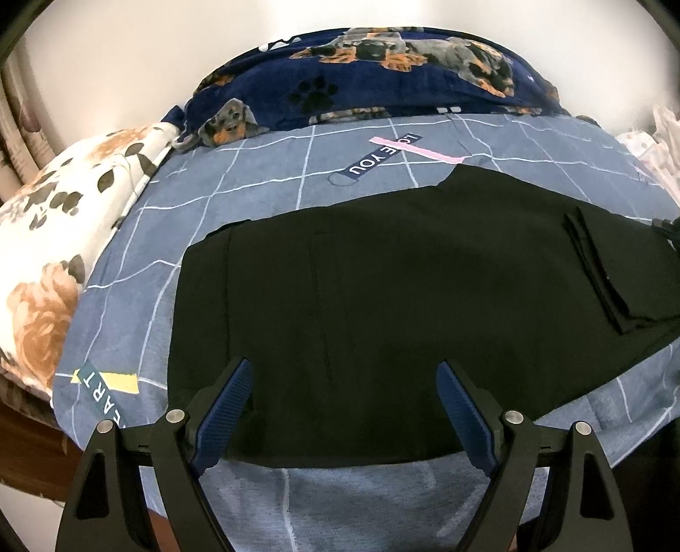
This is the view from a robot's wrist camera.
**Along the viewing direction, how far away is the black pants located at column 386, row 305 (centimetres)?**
about 17.1 cm

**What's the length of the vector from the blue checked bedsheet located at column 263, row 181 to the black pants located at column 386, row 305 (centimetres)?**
about 24.1 cm

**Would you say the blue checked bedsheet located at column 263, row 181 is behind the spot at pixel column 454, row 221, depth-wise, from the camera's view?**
yes

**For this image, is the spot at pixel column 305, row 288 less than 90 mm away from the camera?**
no

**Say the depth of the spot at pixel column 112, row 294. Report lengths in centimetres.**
about 24.2 cm

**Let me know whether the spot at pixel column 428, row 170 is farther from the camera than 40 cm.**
no

